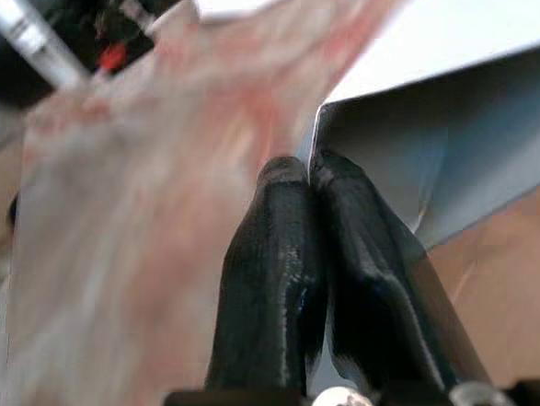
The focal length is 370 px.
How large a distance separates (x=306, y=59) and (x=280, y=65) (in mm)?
22

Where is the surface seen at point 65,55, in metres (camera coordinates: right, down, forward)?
(-0.080, -0.058, 0.145)

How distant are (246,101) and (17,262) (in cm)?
19.1

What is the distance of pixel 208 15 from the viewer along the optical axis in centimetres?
36.5

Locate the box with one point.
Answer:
[455,91]

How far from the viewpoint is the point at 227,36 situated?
1.151 ft

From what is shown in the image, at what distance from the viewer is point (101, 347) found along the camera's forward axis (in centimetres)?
18.4

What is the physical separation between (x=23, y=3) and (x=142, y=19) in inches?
1.52

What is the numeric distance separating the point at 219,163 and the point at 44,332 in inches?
5.42

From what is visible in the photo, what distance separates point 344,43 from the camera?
0.954 ft

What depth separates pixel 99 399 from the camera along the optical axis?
6.65 inches

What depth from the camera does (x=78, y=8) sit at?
0.129 meters

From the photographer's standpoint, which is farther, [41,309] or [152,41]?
[41,309]

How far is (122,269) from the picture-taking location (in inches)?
8.45

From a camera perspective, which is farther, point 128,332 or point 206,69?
point 206,69

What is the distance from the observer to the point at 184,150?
265mm

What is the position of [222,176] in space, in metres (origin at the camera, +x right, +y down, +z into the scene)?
(-0.030, -0.017, 0.235)

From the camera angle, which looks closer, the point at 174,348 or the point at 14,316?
the point at 174,348
